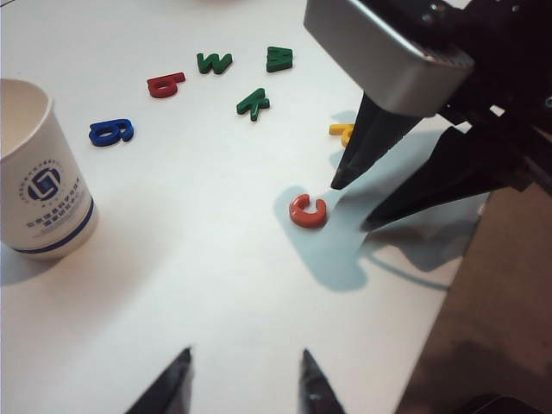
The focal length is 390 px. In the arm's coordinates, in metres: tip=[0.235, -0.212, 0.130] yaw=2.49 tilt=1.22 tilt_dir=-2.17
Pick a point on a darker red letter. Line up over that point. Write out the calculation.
Darker red letter: at (164, 84)
Going straight down, the gripper lands: below the picture
Gap right in the picture ≈ -0.109 m
Gap up in the picture ≈ 0.265 m
Picture right, in the arm's axes = (cos(yaw), sin(yaw)) = (cos(2.49), sin(2.49)) = (-0.795, 0.606)
Picture up, in the arm's axes = (-sin(yaw), cos(yaw)) = (-0.606, -0.795)
Move = gap right · picture right + gap up · picture up = -0.109 · (-0.795, 0.606) + 0.265 · (-0.606, -0.795) = (-0.074, -0.277) m
Target = tip + move = (0.235, -0.212) + (-0.074, -0.277) = (0.161, -0.489) m
Distance to move = √((-0.074)² + (-0.277)²) = 0.287 m
Lined up before moving (within 0.02 m)? 0.287 ≥ 0.02, so no
